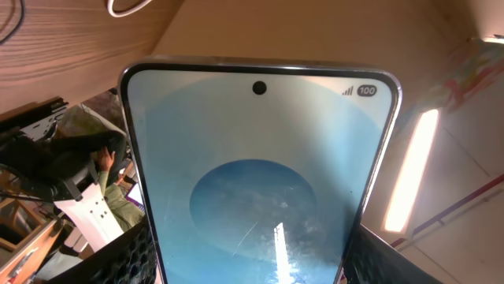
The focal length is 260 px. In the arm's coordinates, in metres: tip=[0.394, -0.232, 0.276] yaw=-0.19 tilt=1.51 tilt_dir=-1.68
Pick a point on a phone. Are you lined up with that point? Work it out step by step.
Phone: pixel (260, 138)
Where the gripper would land if it went straight down: (249, 233)
Error right in the image ≈ 0.035 m
Error up in the image ≈ 0.011 m
Image right, in the arm's axes = (cos(yaw), sin(yaw)) = (cos(-0.19), sin(-0.19)) = (0.982, -0.189)
Image up, in the arm's axes = (-sin(yaw), cos(yaw)) = (0.189, 0.982)
Move = error right × image right + error up × image up = 0.035 × (0.982, -0.189) + 0.011 × (0.189, 0.982) = (0.036, 0.004) m
New position = tip + move = (0.394, -0.232) + (0.036, 0.004) = (0.430, -0.228) m
Distance to move = √(0.036² + 0.004²) = 0.036 m
Lined up (within 0.02 m)? 0.036 ≥ 0.02, so no
